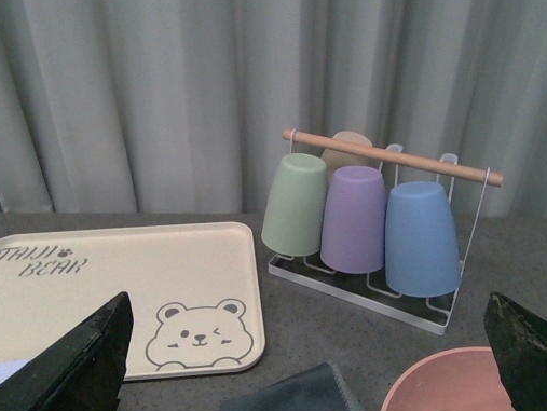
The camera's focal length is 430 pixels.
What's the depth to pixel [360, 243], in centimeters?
about 46.3 centimeters
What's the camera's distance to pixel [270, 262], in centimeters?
about 57.3 centimeters
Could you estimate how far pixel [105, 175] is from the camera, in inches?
about 26.2 inches
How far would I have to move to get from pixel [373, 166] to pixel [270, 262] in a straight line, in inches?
about 7.3 inches
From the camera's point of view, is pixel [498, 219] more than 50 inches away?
no
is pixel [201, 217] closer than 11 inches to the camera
no
